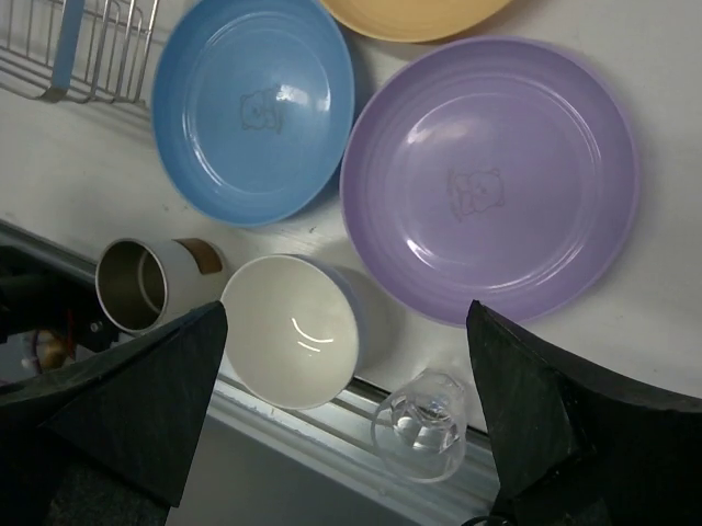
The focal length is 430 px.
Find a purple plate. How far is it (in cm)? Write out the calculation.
Location: (490, 167)
Opposite edges: (341, 187), (639, 171)
Apparent span = √((639 - 341)² + (187 - 171)²) = 298 px
Real span ≈ 19.9 cm
Depth = focal length × real span / apparent span = 430 × 19.9 / 298 = 28.7 cm
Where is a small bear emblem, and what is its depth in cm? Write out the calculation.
Location: (476, 192)
Opposite edges: (449, 195), (502, 194)
Apparent span = √((502 - 449)² + (195 - 194)²) = 53 px
Real span ≈ 3.9 cm
Depth = focal length × real span / apparent span = 430 × 3.9 / 53 = 31.6 cm
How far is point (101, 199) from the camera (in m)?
0.463
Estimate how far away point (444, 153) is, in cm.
32.4
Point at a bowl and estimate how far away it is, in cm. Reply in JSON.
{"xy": [296, 336], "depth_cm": 39.1}
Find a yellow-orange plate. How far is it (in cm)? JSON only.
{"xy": [398, 21], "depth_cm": 32.2}
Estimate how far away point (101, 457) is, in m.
0.080
